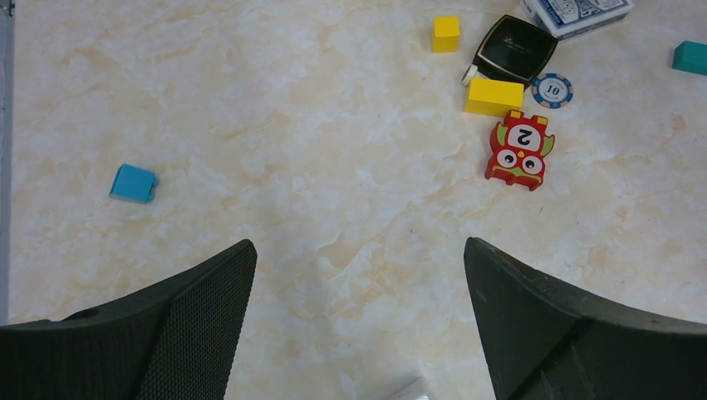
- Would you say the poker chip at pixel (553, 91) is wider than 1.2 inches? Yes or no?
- Yes.
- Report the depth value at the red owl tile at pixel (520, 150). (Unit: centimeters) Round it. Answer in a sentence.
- The red owl tile at pixel (520, 150) appears at a camera distance of 33 centimeters.
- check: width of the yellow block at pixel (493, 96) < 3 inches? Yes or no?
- Yes.
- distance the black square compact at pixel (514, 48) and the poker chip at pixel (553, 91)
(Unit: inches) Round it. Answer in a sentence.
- The direct distance between the black square compact at pixel (514, 48) and the poker chip at pixel (553, 91) works out to 2 inches.
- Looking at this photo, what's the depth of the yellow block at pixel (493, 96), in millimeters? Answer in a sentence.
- The z-distance from the camera to the yellow block at pixel (493, 96) is 343 millimeters.
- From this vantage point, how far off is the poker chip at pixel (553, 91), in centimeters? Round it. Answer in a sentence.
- Relative to the camera, the poker chip at pixel (553, 91) sits at a depth of 36 centimeters.
